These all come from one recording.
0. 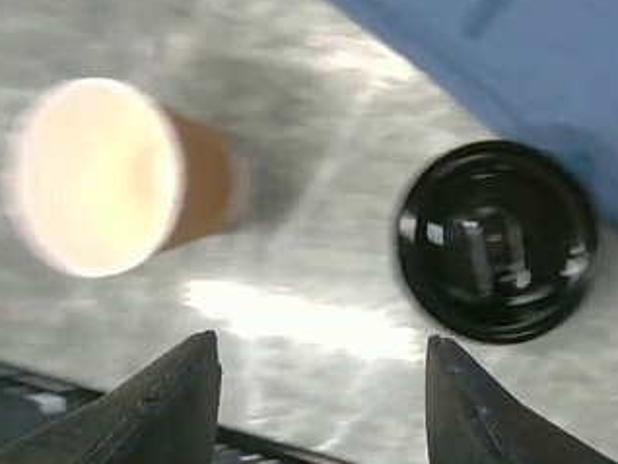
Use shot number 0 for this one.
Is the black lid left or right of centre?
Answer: right
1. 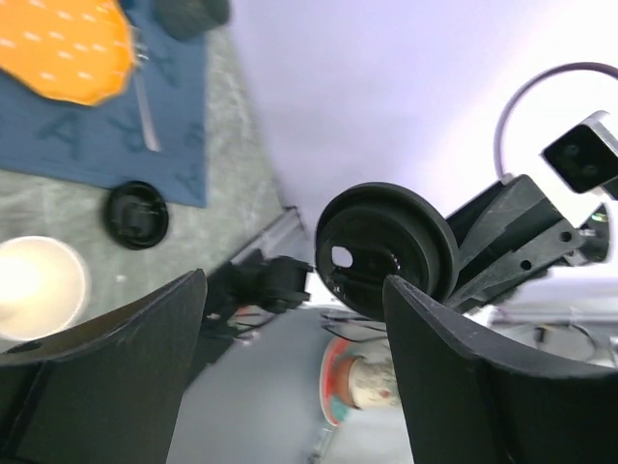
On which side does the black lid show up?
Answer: left
